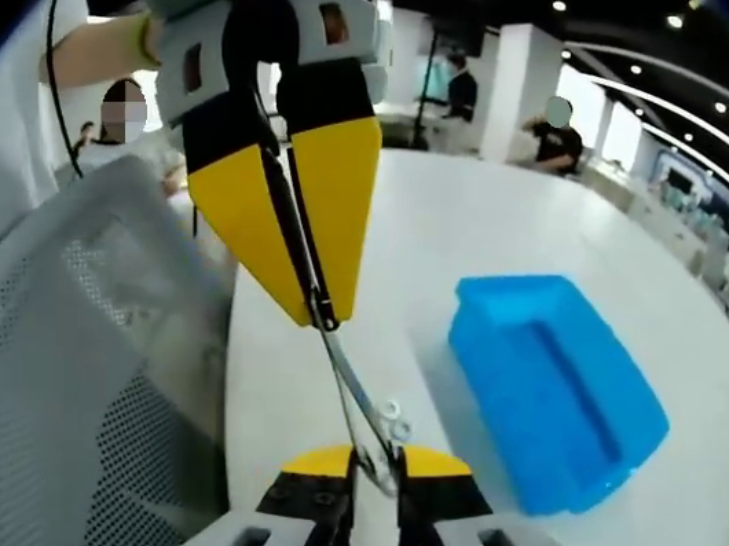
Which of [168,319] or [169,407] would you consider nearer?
[169,407]

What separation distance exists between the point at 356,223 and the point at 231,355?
0.174 meters

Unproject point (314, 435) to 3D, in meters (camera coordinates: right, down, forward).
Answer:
(-0.031, 0.096, 0.152)

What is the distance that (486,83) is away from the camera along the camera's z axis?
11.665 ft

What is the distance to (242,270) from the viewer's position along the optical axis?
0.908ft

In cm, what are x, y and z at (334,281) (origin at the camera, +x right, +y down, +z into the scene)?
(-0.7, 0.2, 6.7)

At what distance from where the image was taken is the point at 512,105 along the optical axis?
10.134 ft

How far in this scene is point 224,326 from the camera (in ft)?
0.768

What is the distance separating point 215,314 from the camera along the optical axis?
0.230 metres

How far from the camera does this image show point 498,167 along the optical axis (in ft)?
2.561

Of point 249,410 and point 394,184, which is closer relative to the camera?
point 249,410

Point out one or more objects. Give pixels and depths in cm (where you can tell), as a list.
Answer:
- washer [391,413]: 16.8 cm
- tweezers [345,385]

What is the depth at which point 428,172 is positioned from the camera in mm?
602

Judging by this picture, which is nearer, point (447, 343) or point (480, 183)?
point (447, 343)

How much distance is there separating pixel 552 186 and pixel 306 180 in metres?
0.936

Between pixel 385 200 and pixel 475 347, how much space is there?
0.312m

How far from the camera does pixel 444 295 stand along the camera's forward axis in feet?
0.881

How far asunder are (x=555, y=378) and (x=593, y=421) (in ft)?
0.170
